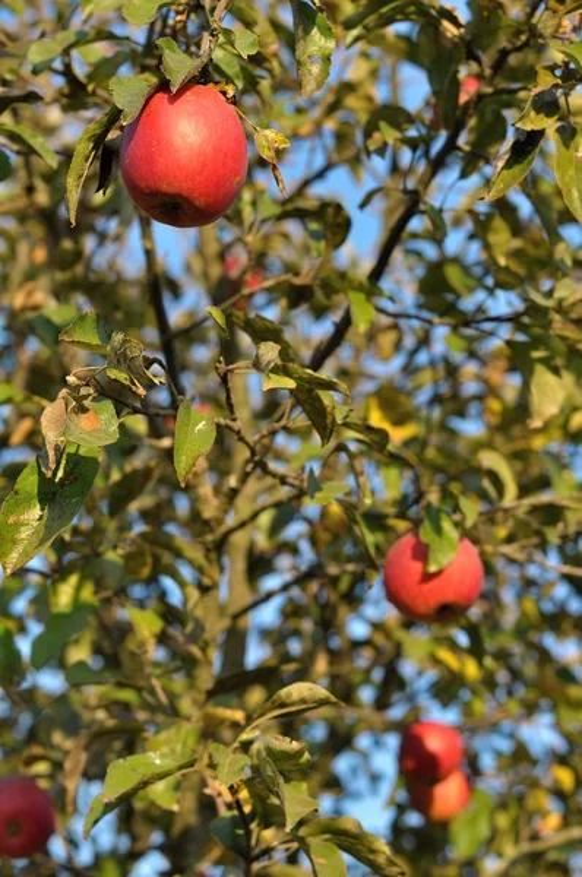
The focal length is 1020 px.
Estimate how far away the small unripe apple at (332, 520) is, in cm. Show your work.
Opposite edges: (335, 500), (335, 535)
Physical size ≈ 10.5 cm
Apparent size = 535 − 500 = 35 px
Distance = focal length × physical size ÷ apparent size = 1020 × 10.5 ÷ 35 = 306.0 cm
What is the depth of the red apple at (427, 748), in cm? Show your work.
Opposite edges: (398, 752), (464, 752)
Physical size ≈ 20.7 cm
Apparent size = 464 − 398 = 66 px
Distance = focal length × physical size ÷ apparent size = 1020 × 20.7 ÷ 66 = 319.9 cm
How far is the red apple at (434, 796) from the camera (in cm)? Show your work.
Opposite edges: (410, 803), (470, 788)
Physical size ≈ 20.6 cm
Apparent size = √((470 − 410)² + (803 − 788)²) = 62 px
Distance = focal length × physical size ÷ apparent size = 1020 × 20.6 ÷ 62 = 338.9 cm
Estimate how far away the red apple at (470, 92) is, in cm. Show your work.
Opposite edges: (467, 76), (463, 104)
Physical size ≈ 7.9 cm
Apparent size = √((467 − 463)² + (104 − 76)²) = 28 px
Distance = focal length × physical size ÷ apparent size = 1020 × 7.9 ÷ 28 = 287.8 cm
